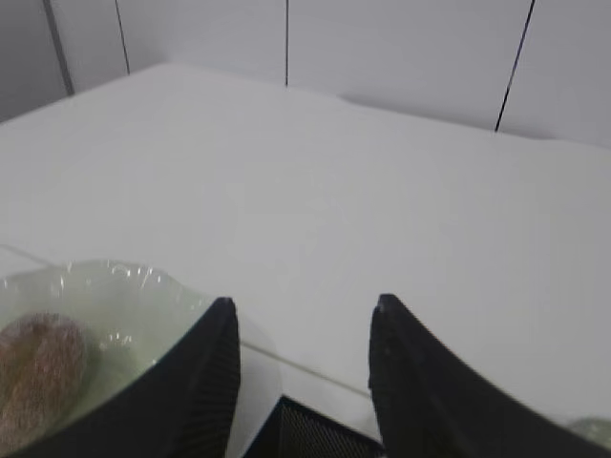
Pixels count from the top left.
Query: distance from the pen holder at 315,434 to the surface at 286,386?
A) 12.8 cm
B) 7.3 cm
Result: A
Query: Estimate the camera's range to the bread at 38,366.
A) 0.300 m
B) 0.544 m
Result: A
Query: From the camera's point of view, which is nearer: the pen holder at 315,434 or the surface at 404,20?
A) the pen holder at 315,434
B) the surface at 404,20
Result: A
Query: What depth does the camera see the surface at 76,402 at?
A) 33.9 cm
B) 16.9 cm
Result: A
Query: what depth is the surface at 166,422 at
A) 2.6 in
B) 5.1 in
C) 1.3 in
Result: A
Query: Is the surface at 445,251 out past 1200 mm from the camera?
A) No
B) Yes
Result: A
